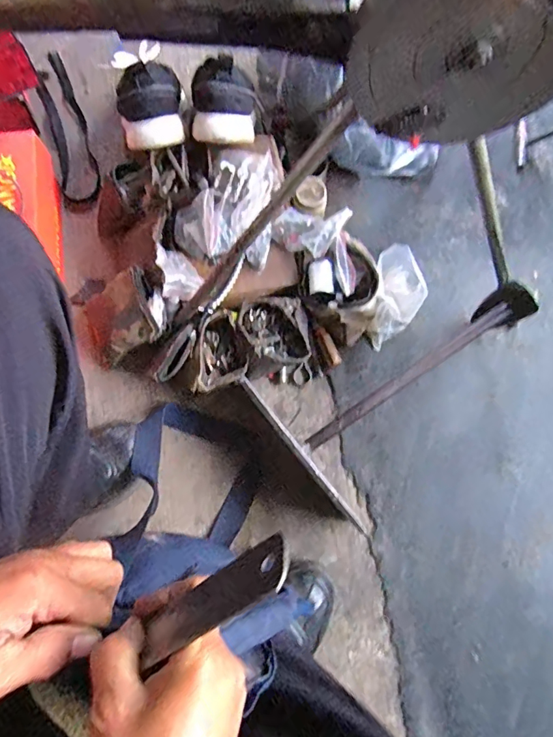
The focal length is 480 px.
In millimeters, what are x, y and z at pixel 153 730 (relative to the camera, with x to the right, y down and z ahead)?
(-58, 171, 225)

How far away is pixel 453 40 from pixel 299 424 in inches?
19.24

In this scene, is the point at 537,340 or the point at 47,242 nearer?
the point at 47,242

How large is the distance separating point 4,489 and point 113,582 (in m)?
0.095

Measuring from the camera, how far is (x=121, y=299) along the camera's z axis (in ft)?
2.069

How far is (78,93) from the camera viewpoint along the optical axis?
30.24 inches

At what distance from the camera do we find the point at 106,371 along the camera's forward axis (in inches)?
26.70

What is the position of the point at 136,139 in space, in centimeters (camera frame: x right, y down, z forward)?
(-18.2, -29.8, 62.1)

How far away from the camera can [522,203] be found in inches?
30.39

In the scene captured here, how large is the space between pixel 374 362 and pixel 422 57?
0.441m

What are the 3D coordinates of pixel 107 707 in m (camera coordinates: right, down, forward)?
(-0.083, 0.166, 0.234)

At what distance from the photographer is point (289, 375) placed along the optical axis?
69.8 centimetres

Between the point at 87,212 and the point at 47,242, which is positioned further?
the point at 87,212

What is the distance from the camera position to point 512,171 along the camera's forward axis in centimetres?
77.2

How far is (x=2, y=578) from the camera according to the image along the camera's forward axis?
0.269 m

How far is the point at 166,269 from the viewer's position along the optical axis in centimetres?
60.5

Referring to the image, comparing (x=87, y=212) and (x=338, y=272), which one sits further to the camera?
(x=87, y=212)

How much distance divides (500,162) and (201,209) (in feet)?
1.648

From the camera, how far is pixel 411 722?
0.615 meters

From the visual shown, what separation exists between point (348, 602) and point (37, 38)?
953 mm

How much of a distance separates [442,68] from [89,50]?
0.714 m
